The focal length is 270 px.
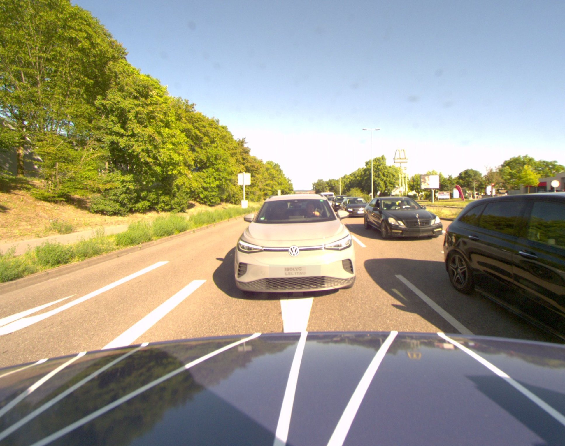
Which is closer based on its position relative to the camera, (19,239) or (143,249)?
(143,249)

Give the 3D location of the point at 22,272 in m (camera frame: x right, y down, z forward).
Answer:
(-5.31, 0.98, 6.07)

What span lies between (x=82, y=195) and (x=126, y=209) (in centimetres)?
243

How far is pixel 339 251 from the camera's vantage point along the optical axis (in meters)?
3.88

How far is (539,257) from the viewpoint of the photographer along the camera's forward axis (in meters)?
2.71

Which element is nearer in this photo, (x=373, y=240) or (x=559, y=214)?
(x=559, y=214)

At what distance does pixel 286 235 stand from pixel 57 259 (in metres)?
5.46

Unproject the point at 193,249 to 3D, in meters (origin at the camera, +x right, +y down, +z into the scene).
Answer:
(-3.04, 0.88, 9.62)

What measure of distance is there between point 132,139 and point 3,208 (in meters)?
5.72

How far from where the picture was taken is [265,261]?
145 inches

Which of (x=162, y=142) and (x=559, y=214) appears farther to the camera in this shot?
(x=162, y=142)

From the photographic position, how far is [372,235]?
35.3 feet

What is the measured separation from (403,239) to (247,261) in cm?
611

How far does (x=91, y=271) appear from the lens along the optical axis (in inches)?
285

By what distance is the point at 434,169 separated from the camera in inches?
2544

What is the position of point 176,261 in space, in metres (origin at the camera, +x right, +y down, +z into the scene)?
(-2.94, 1.04, 7.87)

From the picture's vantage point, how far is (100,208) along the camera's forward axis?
1468 centimetres

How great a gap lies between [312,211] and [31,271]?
6.20 meters

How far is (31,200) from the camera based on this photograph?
13.6 metres

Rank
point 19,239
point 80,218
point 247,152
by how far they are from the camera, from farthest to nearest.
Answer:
point 247,152 → point 80,218 → point 19,239

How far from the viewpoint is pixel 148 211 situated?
1979 centimetres

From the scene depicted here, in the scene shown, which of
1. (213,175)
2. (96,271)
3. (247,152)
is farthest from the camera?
(247,152)

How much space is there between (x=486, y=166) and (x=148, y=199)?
137ft
